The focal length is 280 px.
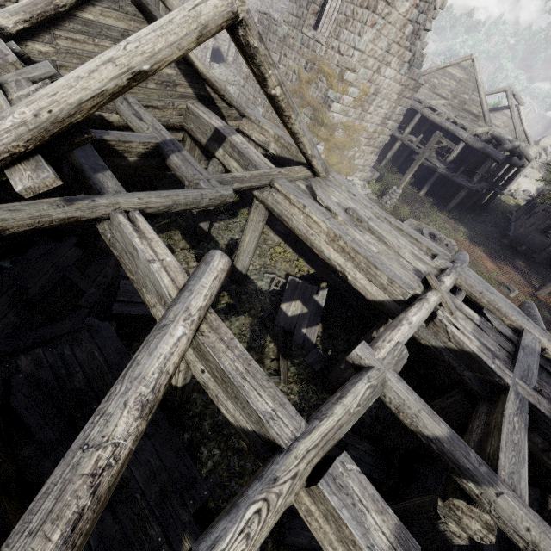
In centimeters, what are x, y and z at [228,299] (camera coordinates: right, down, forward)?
(-166, 84, 977)

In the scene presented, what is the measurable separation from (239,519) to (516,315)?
7.20 meters

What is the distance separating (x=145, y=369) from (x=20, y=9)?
7.98 meters

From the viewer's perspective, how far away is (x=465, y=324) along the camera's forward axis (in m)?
5.82

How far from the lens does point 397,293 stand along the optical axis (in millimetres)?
5770

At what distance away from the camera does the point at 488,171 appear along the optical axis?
82.3 feet

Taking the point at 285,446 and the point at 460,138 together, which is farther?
the point at 460,138

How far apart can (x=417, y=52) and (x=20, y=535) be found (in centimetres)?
2139

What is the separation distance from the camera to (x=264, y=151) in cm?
1048

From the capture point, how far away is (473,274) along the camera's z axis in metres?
7.04

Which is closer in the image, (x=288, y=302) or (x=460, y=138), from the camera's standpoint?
(x=288, y=302)

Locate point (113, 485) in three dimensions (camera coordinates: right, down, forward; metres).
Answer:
(-1.24, 1.60, 2.10)

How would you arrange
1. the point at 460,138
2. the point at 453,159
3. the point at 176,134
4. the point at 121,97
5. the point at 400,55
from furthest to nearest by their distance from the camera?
the point at 453,159 → the point at 460,138 → the point at 400,55 → the point at 176,134 → the point at 121,97

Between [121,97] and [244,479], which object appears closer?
[244,479]

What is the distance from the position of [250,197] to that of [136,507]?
407 inches

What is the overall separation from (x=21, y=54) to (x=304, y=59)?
1336 cm

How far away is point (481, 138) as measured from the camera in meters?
20.6

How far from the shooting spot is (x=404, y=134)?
22.4 m

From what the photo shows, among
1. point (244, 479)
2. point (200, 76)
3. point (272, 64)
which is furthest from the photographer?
point (200, 76)

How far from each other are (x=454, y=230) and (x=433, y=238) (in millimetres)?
5561

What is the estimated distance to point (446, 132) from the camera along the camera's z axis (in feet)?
73.1

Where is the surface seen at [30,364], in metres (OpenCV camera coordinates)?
(-4.64, 1.69, 5.22)

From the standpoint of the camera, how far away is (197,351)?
3.59 m
